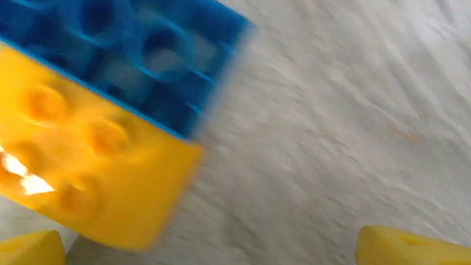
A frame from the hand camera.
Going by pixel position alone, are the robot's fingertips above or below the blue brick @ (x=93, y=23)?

below

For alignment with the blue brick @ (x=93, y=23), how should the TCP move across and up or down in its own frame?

2.8 centimeters to the left / 5.9 centimeters up

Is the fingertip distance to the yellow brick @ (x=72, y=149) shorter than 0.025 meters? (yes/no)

no

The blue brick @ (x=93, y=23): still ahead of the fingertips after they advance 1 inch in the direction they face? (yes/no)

no

